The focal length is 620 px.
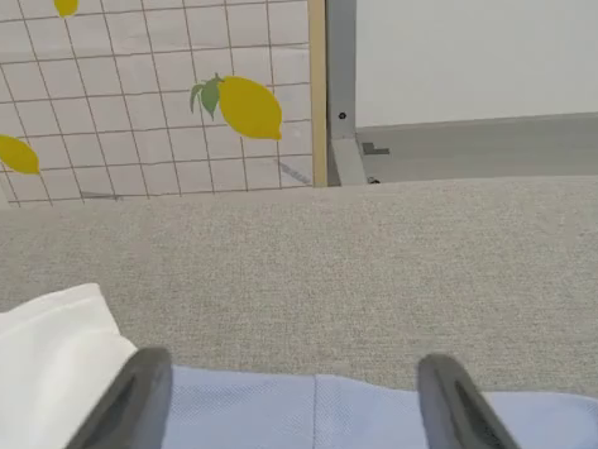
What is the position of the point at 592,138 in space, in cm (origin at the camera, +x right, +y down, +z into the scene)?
(48.3, -13.9, 107.1)

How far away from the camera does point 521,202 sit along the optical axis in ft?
1.206

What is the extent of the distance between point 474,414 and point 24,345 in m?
0.185

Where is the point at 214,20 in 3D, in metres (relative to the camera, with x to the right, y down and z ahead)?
(-0.100, -0.236, 0.760)

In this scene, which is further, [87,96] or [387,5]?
[387,5]

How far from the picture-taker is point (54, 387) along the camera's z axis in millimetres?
216

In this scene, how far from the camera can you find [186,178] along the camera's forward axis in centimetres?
87.4

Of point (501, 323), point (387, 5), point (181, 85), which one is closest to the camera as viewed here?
point (501, 323)

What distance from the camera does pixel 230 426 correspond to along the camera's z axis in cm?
20.8

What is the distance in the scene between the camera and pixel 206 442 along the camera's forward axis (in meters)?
0.204

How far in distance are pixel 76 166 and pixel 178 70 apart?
0.207m

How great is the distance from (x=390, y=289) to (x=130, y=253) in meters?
0.133

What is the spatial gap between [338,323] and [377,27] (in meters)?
0.770

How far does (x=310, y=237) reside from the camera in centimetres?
33.0

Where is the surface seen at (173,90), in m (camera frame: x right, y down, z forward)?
(-0.159, -0.167, 0.807)

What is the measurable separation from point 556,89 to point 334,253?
832 mm

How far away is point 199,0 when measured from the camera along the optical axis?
2.449 feet

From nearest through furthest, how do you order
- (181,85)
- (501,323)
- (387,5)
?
(501,323)
(181,85)
(387,5)

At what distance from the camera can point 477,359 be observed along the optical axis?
25.1 centimetres

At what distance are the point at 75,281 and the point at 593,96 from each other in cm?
95.8

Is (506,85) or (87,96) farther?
(506,85)

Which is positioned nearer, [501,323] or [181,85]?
[501,323]

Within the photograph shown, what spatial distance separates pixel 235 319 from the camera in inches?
10.62
